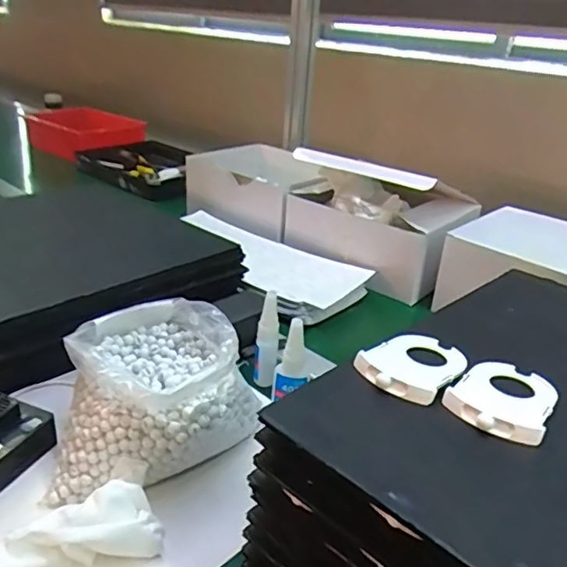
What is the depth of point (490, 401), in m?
0.35
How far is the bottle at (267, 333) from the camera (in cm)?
61.1
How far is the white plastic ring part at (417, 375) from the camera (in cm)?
39.2
